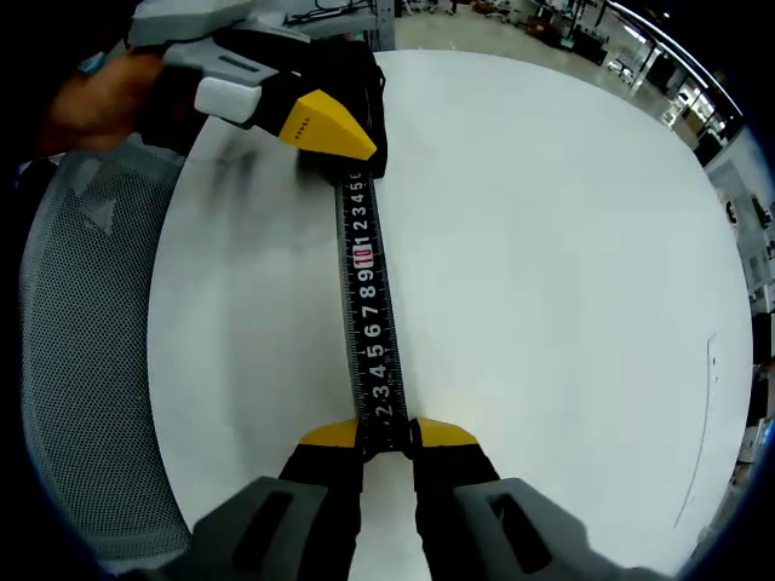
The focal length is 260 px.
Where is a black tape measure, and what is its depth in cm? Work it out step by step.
Position in the image: (369, 327)
Edge pixels: (345, 316), (392, 309)
Apparent span = √((392 - 345)² + (316 - 309)²) = 48 px
Physical span ≈ 2.2 cm
Depth = focal length × physical span / apparent span = 260 × 2.2 / 48 = 11.9 cm
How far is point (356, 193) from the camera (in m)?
0.14
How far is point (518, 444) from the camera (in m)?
0.12
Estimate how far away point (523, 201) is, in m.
0.15
